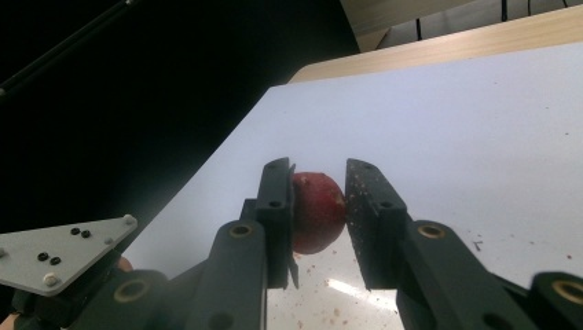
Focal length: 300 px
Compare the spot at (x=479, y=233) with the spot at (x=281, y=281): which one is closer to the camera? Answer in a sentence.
Pretty sure it's the spot at (x=281, y=281).
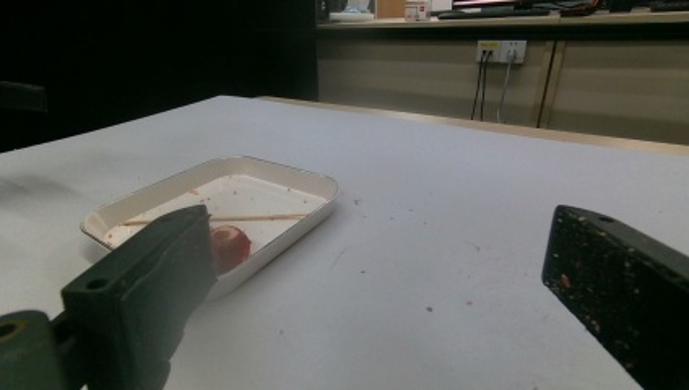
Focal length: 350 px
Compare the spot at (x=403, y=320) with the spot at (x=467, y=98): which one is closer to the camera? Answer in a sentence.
Pretty sure it's the spot at (x=403, y=320).
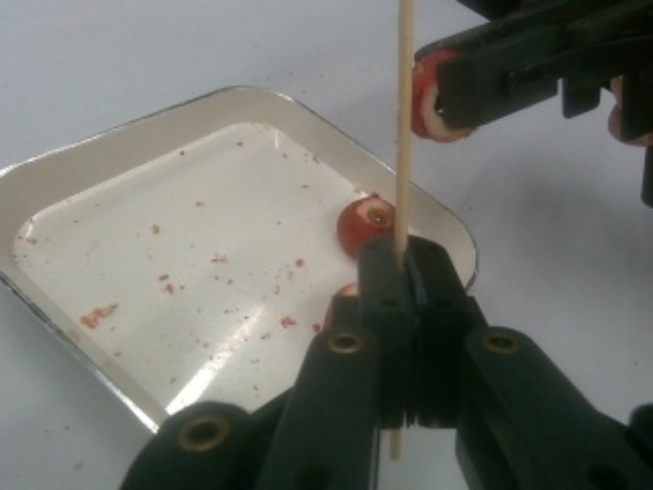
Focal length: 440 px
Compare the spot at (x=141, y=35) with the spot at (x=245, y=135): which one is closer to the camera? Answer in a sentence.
Pretty sure it's the spot at (x=245, y=135).
